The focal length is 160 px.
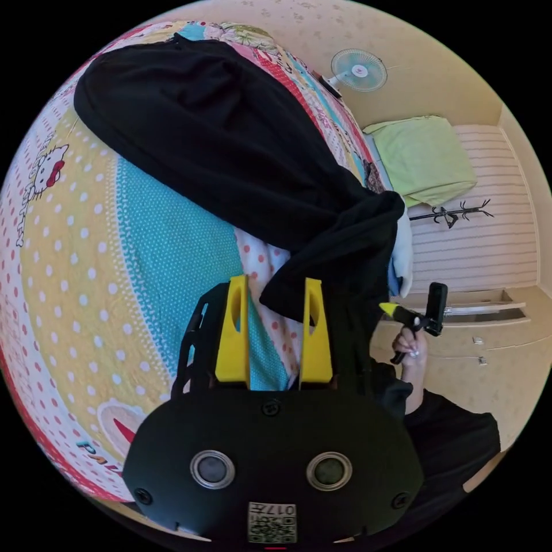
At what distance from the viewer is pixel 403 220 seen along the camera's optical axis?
0.463 m

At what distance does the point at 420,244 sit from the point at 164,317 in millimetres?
2181

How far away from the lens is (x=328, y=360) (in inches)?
2.64

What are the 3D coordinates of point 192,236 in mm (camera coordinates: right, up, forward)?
(-71, 37, 118)

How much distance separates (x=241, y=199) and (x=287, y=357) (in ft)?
0.570

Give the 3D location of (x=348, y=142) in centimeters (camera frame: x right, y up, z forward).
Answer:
(25.6, 51.0, 43.0)

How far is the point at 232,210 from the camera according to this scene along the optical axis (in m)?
0.137

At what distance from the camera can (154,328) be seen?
0.092m

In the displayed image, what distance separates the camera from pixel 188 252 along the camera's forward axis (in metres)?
0.116

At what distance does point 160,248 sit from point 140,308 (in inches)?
1.80

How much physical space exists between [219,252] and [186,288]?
43 millimetres

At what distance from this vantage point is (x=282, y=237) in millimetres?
170

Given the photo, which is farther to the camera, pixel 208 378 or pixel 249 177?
pixel 249 177

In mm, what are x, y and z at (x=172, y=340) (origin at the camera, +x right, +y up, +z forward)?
(-79, -44, 100)

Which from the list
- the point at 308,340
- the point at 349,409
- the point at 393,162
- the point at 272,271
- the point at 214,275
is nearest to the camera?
the point at 349,409

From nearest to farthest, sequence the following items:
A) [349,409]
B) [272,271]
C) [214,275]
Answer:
[349,409] → [214,275] → [272,271]

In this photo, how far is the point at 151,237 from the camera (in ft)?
0.308

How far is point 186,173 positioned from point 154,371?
6.23 inches

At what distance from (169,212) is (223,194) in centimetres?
5.0

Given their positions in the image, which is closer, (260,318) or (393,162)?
(260,318)

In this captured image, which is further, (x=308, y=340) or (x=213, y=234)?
(x=213, y=234)

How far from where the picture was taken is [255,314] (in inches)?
6.03

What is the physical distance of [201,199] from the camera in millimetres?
120
